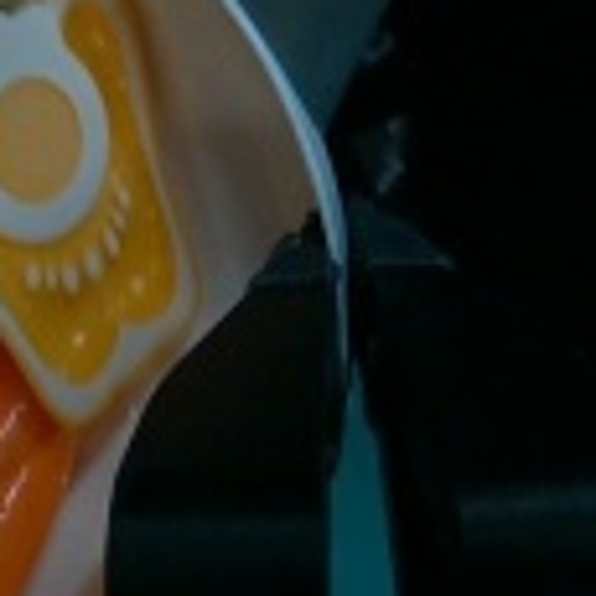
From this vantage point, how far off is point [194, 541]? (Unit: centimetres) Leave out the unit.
7.5
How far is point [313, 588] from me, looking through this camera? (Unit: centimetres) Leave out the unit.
7.4
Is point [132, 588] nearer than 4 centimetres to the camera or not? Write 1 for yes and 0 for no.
0
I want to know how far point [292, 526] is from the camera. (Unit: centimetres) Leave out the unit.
7.5
